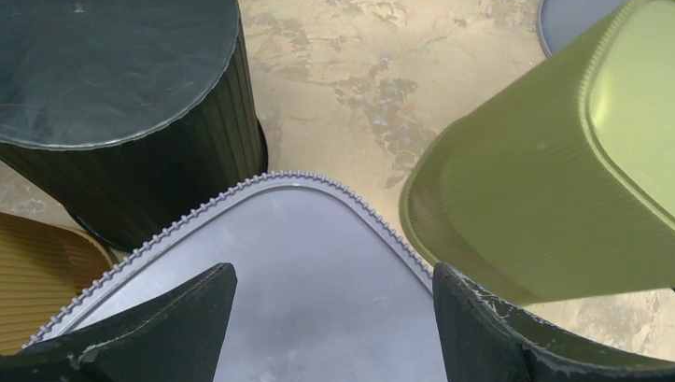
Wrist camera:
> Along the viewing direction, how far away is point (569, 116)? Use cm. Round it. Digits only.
28
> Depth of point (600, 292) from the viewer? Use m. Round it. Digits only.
0.35
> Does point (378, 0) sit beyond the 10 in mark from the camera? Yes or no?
Yes.
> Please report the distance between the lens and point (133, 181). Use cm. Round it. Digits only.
27
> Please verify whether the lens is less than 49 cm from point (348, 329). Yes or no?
Yes.
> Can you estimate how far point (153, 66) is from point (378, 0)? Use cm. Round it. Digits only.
48
